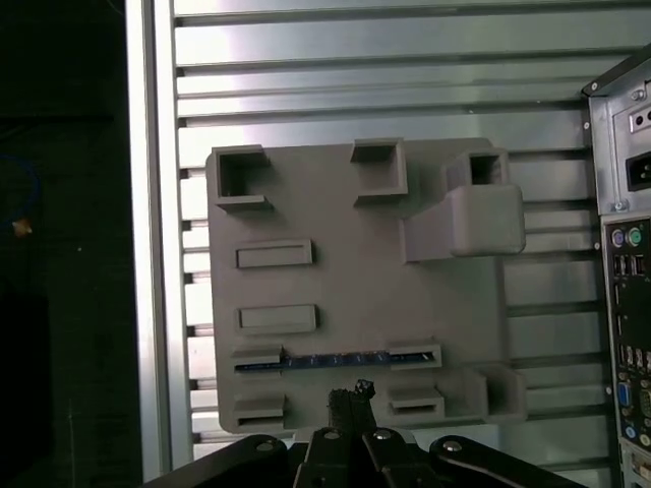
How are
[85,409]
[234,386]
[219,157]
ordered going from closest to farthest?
[219,157], [234,386], [85,409]

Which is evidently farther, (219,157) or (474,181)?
(474,181)

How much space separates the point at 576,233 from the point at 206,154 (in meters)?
0.291

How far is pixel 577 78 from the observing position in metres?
0.315

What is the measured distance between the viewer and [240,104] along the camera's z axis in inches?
12.16

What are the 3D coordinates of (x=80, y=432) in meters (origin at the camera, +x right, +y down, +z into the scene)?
(-0.654, 0.493, 1.071)

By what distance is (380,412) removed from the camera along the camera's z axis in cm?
29.1

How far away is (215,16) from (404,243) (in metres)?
0.229

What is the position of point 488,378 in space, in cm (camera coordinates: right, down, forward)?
(11.5, 9.0, 28.0)

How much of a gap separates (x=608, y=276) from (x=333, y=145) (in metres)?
0.225

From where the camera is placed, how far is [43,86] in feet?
3.682

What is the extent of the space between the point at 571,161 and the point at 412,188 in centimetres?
12.9

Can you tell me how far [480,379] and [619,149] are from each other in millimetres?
200

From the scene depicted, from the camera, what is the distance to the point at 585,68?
1.034 ft

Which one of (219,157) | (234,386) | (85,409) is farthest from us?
(85,409)

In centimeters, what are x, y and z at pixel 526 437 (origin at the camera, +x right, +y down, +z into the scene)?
(15.4, 14.3, 30.3)

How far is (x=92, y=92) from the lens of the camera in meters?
1.122

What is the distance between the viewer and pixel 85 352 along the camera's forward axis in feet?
3.546

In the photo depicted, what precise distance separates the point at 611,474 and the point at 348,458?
12.39 inches

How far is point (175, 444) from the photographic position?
298 millimetres

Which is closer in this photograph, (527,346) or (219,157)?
(219,157)

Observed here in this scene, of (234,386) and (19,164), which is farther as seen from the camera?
(19,164)

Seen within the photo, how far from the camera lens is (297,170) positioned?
0.300 m
